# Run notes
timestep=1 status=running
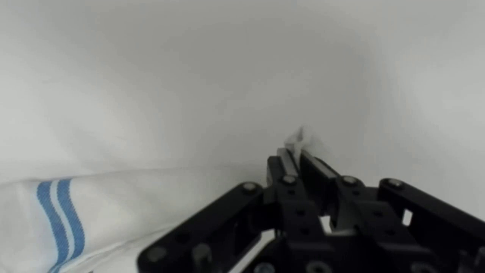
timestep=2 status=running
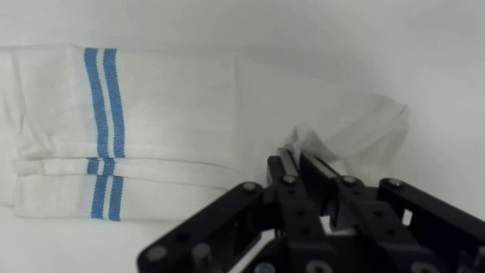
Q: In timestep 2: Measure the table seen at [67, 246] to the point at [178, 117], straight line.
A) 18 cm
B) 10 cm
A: A) 18 cm
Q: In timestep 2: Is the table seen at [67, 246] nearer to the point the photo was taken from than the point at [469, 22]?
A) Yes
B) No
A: B) No
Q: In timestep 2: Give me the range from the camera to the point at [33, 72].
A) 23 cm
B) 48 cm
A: A) 23 cm
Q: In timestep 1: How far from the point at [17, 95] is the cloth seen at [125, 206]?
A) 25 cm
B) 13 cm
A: B) 13 cm
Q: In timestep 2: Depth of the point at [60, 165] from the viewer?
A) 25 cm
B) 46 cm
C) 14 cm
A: A) 25 cm
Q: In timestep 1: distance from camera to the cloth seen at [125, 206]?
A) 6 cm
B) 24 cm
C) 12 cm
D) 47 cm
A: B) 24 cm
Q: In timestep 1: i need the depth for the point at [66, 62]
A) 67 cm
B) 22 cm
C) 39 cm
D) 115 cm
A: B) 22 cm
